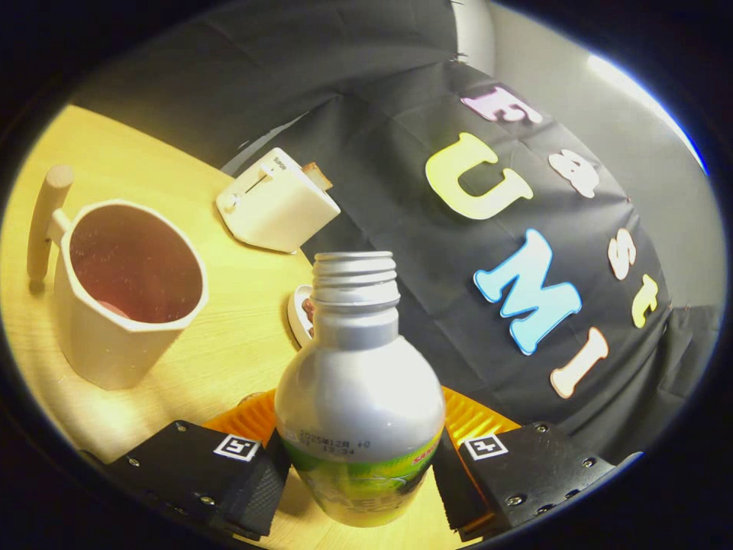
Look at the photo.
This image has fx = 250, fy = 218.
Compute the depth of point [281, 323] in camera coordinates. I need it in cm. 32.8
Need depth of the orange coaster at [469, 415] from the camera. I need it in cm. 8.8
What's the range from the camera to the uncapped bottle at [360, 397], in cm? 7.0
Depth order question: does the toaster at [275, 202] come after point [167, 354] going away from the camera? yes
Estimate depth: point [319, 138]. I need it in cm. 77.3
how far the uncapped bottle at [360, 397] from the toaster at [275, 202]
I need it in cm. 36.7
